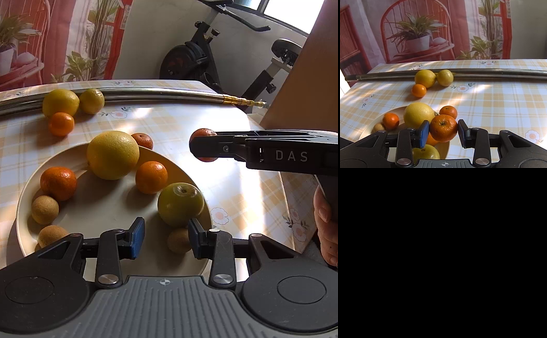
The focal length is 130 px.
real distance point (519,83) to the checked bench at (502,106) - 10.4cm
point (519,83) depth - 32.7cm
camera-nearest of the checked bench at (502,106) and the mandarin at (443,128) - the mandarin
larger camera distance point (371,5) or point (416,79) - point (371,5)
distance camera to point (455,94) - 34.5cm
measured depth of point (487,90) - 33.3cm
